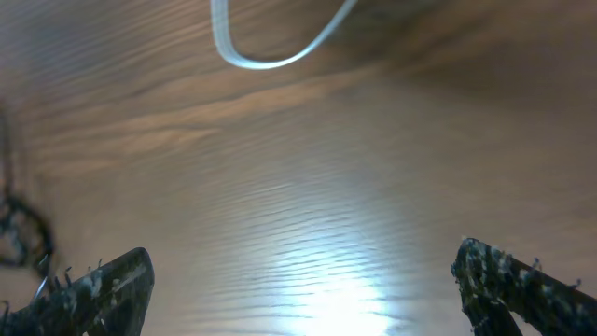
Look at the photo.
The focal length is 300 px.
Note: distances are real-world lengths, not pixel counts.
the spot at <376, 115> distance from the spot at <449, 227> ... 9.4 centimetres
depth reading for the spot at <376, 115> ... 21.7 centimetres
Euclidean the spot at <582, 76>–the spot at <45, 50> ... 42.5 centimetres
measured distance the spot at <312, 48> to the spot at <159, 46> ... 13.0 centimetres
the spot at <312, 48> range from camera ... 22.2 centimetres
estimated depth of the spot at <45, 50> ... 28.0 centimetres
